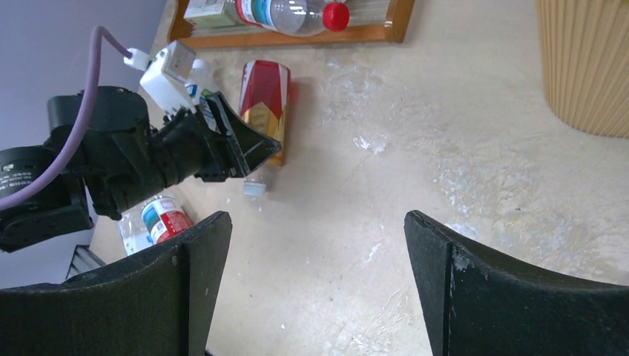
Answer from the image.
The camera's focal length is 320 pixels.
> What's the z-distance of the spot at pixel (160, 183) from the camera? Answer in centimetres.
About 32.4 cm.
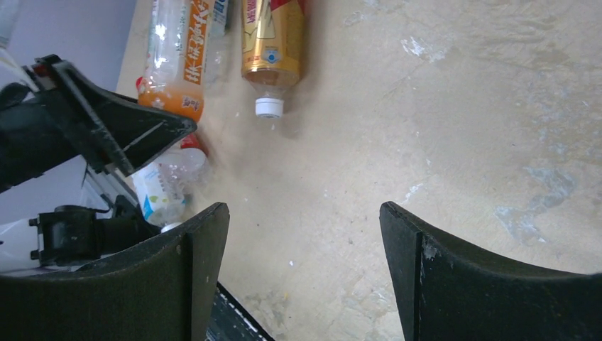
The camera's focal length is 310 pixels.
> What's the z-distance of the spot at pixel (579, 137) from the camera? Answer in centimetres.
About 21.0 cm.
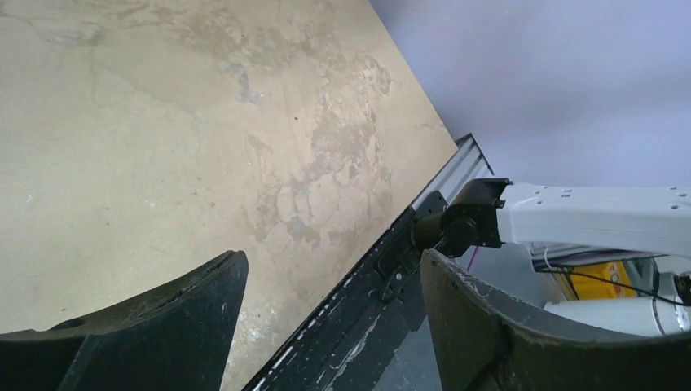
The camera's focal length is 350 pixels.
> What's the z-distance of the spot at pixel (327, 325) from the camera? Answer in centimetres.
About 39.9 cm.
